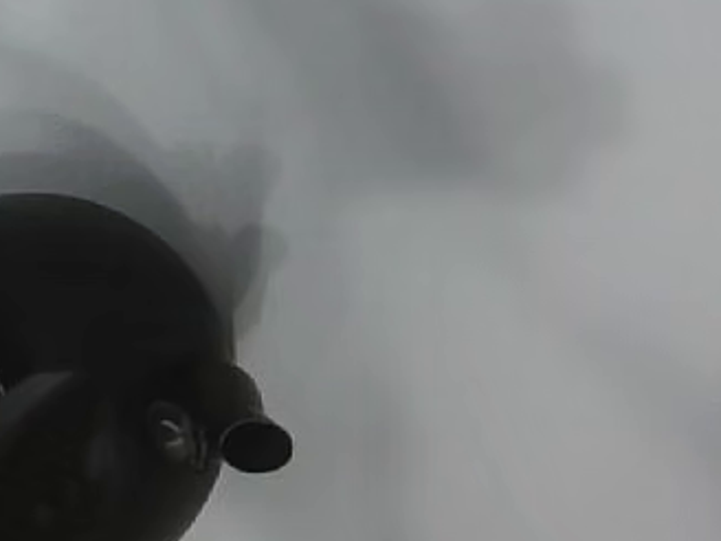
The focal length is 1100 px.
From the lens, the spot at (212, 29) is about 401 mm away.
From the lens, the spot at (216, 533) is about 425 mm away.
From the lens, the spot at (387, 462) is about 390 mm away.
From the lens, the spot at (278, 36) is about 389 mm away.
